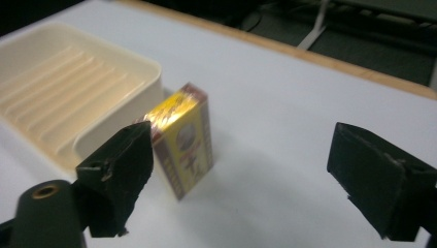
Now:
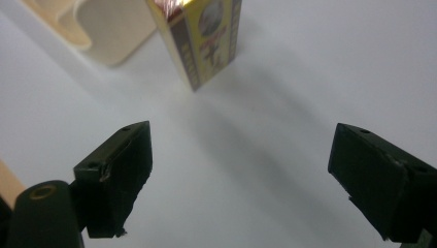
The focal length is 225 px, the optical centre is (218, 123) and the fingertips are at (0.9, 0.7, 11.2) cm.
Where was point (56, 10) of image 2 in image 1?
[57, 145]
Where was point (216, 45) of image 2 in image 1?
[194, 156]
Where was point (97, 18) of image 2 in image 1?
[92, 145]
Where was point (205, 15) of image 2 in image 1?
[181, 135]
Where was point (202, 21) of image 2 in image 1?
[179, 139]
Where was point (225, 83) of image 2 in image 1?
[207, 187]
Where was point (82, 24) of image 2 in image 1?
[80, 152]
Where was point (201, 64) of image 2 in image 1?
[183, 174]
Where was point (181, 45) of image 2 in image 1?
[164, 160]
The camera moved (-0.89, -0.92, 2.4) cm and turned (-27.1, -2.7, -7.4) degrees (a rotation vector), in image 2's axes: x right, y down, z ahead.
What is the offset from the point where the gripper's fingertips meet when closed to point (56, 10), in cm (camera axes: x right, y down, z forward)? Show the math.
In image 1: (57, 145)
Lens distortion: small
Without the rotation = (57, 145) rotated by (27.1, 2.7, 7.4) degrees = (64, 13)
Disparity in x = 64 - 56 = 8 px, too small to triangulate
Estimated depth: about 21.4 cm
Right of the camera: about -15.6 cm
Down from the camera: about -10.8 cm
Offset = (right, down, depth) - fingertips = (-15.6, -10.8, 21.4) - (0.9, 0.7, 11.2) = (-16.5, -11.5, 10.2) cm
Between the fingers? no
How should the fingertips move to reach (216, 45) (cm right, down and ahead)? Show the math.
In image 1: (194, 156)
Lens distortion: small
Without the rotation = (194, 156) rotated by (27.1, 2.7, 7.4) degrees = (207, 44)
Disparity in x = 207 - 216 = -9 px, too small to triangulate
Estimated depth: about 18.6 cm
Right of the camera = (x - centre x) * depth / focal length = (216 - 218) * 18.6 / 225 = -0.2 cm
Down from the camera = (y - centre y) * depth / focal length = (45 - 123) * 18.6 / 225 = -6.4 cm
Offset = (right, down, depth) - fingertips = (-0.2, -6.4, 18.6) - (0.9, 0.7, 11.2) = (-1.1, -7.1, 7.4) cm
Between the fingers? no
